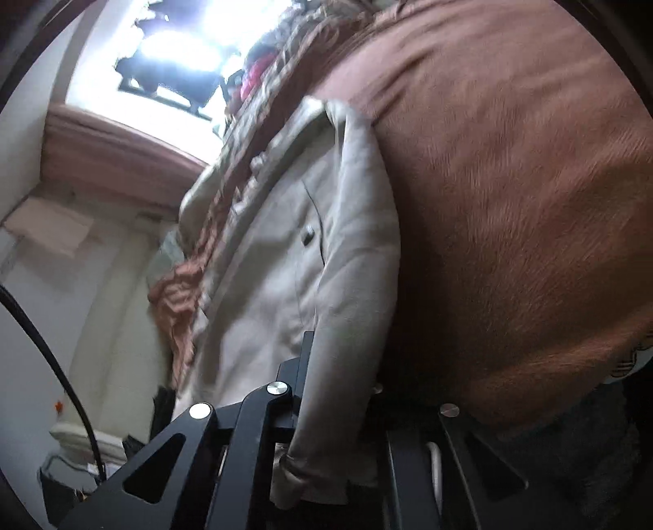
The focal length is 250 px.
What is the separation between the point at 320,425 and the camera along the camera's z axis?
0.066 meters

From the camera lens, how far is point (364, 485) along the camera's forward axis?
0.219 feet

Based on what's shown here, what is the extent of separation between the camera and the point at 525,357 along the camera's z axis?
2.35 inches

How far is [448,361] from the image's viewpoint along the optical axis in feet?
0.278

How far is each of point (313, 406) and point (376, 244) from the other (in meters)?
0.057

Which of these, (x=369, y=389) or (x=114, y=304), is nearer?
(x=369, y=389)

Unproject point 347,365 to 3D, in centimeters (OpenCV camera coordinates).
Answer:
(0.8, 2.8, 7.2)

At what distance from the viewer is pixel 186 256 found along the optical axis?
1.204m

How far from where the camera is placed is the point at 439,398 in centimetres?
8.2

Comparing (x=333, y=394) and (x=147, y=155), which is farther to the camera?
(x=147, y=155)

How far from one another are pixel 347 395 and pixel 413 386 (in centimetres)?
3.8

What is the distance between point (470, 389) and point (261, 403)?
0.238 ft

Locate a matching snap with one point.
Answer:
(307, 237)

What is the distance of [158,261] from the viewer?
129.7cm

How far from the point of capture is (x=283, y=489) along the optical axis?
6.1cm

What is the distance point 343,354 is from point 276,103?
76.3 cm

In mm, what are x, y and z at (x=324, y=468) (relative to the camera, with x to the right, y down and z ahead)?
(1, 62, 62)

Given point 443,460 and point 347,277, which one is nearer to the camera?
point 443,460
